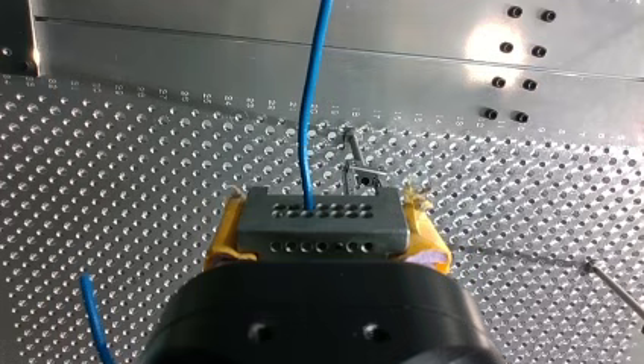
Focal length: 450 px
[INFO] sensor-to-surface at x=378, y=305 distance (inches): 3.1
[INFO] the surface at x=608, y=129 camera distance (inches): 17.4
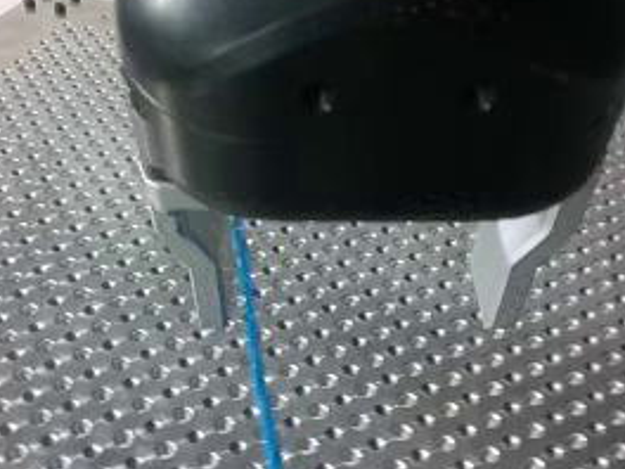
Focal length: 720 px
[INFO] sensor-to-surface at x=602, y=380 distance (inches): 14.7
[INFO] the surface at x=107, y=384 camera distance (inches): 13.4
